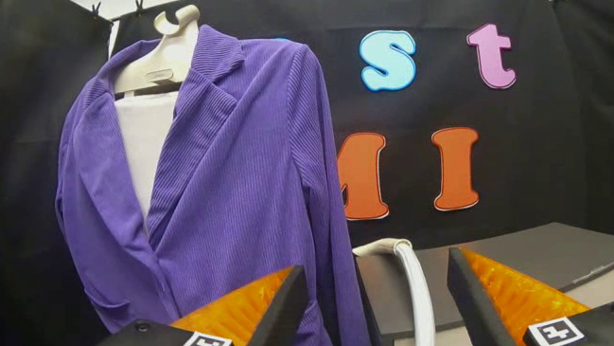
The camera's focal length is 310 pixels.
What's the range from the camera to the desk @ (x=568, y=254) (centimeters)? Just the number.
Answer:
42.0
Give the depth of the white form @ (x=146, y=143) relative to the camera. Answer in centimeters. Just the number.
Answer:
36.5
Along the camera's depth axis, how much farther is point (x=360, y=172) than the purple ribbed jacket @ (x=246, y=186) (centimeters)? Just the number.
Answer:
62.4
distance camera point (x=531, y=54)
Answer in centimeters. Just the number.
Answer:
84.0
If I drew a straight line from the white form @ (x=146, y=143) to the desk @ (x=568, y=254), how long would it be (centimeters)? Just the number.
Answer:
73.6
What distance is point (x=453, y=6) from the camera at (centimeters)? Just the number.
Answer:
88.8
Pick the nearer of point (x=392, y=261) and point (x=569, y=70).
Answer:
point (x=392, y=261)
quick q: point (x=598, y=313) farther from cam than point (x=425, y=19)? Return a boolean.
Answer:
False
